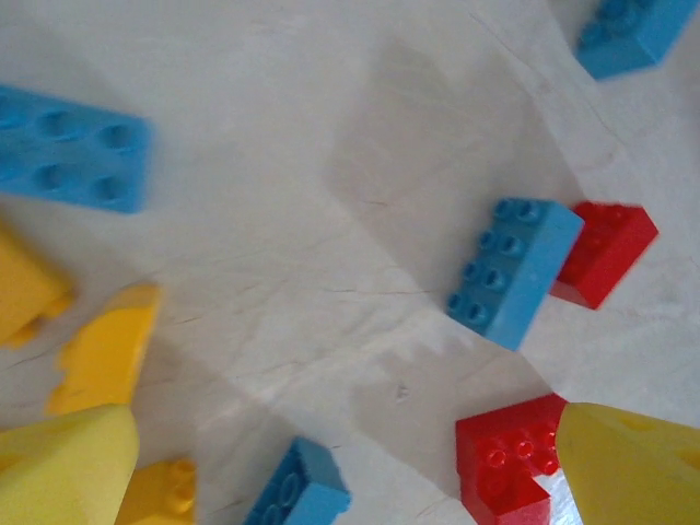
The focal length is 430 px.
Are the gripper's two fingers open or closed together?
The fingers are open, with a wide gap between them.
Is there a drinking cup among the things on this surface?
No, there is no drinking cup in view.
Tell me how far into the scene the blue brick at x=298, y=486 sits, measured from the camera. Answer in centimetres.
approx. 17.6 cm
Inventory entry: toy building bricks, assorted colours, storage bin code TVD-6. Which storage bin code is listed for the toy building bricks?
Bin code TVD-6.
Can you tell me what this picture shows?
Blue, red and yellow plastic building bricks lie scattered on a pale, veined surface, with two yellow gripper fingertips at the lower corners.
